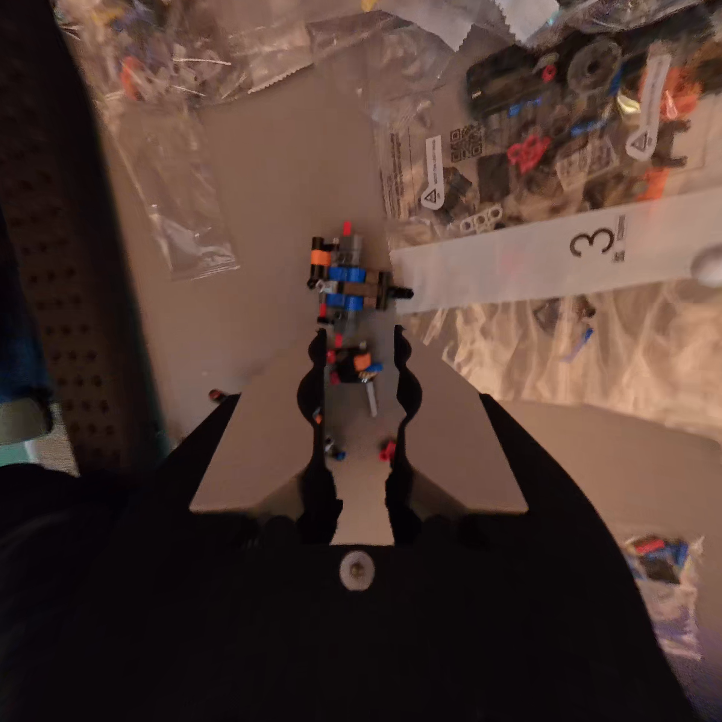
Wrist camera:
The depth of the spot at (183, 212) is 8.7 in.
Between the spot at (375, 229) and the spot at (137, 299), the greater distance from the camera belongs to the spot at (137, 299).
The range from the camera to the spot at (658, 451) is 7.2 in.
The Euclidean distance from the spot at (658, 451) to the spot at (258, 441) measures 9.2 in.
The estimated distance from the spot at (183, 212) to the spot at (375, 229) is 5.6 in.
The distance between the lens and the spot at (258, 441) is 3.0 in.
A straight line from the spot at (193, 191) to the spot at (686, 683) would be 18.7 in long.
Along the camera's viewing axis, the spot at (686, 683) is 8.0 in out.
